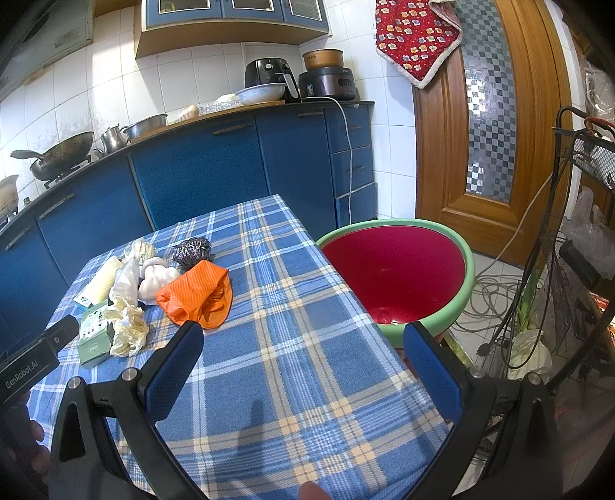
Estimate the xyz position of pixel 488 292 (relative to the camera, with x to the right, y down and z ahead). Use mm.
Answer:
(847, 176, 839)

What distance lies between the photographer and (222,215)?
0.49 meters

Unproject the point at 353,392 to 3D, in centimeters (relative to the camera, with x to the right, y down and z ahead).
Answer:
(3.4, 9.9, 14.6)

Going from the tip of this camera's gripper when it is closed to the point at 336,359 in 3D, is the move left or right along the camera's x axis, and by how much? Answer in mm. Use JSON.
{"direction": "right", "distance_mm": 24}

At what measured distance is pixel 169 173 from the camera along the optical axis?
2.080ft

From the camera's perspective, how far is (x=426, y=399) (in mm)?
127

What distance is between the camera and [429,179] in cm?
108.4

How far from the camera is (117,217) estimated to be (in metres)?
0.56

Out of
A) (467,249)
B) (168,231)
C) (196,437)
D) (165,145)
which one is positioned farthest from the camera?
(165,145)

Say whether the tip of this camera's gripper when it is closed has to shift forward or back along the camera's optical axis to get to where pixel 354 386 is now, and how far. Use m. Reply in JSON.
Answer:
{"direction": "forward", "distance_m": 0.021}

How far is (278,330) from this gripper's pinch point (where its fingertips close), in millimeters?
88

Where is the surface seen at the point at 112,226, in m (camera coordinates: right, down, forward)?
(-0.596, -0.087, 0.551)

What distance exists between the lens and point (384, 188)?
55.11 inches

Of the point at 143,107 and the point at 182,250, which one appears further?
the point at 143,107

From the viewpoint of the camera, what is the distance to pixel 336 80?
97.5 cm

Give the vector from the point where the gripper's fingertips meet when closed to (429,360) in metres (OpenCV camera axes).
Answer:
(0.049, 0.006, -0.051)

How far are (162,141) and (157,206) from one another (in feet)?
0.69

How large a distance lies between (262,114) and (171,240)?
24.45 inches

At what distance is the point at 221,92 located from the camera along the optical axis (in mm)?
1050

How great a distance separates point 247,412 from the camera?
14.3cm

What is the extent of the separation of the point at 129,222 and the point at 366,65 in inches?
55.45

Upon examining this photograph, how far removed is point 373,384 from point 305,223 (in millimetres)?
1007

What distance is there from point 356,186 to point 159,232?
43.07 inches

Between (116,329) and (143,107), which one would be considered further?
(143,107)

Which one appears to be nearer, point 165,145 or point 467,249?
point 467,249

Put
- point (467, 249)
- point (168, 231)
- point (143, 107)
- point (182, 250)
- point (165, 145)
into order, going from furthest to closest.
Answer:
point (143, 107), point (165, 145), point (168, 231), point (182, 250), point (467, 249)

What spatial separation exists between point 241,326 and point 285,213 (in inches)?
10.63
